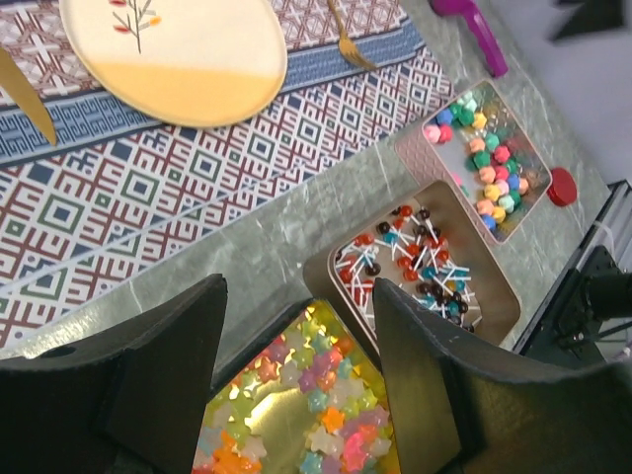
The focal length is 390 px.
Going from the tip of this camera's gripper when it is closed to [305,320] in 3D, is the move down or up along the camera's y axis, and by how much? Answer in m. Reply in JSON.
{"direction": "down", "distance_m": 0.057}

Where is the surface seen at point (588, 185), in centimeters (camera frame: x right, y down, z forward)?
(47.2, -9.4, 65.9)

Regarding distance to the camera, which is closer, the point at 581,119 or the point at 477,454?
the point at 477,454

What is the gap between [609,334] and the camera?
1.865 ft

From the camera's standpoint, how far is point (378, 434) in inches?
14.20

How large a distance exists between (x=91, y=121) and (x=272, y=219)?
17.6cm

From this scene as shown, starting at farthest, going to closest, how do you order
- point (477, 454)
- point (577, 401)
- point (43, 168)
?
1. point (43, 168)
2. point (477, 454)
3. point (577, 401)

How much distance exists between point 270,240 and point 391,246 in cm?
14.0

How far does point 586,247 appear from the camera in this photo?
2.006 ft

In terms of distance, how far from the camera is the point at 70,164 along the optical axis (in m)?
0.31

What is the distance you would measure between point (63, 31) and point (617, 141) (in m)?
0.84

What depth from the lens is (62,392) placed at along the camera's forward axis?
5.5 cm

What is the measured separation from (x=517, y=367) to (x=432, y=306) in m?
0.38

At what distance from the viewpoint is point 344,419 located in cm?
35.3

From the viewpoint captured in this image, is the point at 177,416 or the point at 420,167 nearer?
the point at 177,416

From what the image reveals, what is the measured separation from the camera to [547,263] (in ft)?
1.83

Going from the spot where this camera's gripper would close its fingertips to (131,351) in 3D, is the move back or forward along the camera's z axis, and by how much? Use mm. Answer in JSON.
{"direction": "back", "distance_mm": 73}

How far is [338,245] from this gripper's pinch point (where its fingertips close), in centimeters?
19.9

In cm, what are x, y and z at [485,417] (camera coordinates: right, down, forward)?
(2.4, 2.5, 5.4)

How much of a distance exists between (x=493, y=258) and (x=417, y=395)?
14.81 inches

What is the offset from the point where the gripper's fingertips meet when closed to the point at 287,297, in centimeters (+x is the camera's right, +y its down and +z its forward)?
(-2.0, 3.8, 21.9)

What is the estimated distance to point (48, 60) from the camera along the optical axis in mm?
318

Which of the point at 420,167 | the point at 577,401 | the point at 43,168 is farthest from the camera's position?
the point at 420,167

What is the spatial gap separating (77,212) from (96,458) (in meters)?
0.28

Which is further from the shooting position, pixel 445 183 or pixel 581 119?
pixel 581 119

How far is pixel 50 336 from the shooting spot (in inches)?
10.96

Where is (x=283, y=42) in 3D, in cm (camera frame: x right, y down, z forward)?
(-3.3, -21.3, 41.6)
